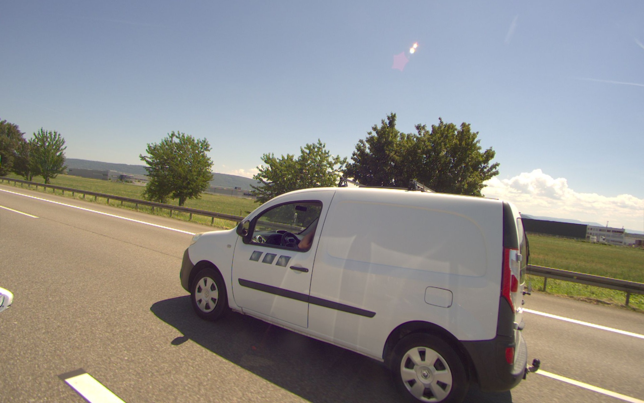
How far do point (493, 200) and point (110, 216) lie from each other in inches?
704

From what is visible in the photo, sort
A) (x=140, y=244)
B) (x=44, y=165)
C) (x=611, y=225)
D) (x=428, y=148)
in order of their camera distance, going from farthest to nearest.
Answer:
1. (x=44, y=165)
2. (x=428, y=148)
3. (x=140, y=244)
4. (x=611, y=225)

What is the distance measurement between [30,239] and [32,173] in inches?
1959

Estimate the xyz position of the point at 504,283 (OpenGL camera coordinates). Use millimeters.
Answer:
(1372, -528, -2504)

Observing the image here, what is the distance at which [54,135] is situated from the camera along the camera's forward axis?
46.8 metres

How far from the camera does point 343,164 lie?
20.7 meters

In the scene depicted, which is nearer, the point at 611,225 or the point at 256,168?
the point at 611,225

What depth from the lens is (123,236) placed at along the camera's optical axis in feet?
33.3

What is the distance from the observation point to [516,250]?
2534 mm

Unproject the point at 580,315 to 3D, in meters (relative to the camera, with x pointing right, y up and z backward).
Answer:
(5.78, -2.26, -7.44)

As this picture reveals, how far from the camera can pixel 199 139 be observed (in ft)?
97.7

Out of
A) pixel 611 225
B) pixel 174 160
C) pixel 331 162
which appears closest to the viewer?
pixel 611 225

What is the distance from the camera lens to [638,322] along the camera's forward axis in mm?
7536

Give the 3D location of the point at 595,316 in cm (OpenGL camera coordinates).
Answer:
(629, -235, -764)

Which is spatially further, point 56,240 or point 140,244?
point 140,244

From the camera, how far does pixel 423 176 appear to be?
17495 mm

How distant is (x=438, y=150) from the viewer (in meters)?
15.9

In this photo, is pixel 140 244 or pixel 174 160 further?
pixel 174 160

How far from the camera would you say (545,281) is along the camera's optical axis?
2.40 m

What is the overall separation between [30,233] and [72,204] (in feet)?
50.9

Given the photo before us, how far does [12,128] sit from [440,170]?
2781 inches

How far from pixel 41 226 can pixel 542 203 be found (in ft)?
42.3

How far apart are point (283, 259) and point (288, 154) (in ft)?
66.3
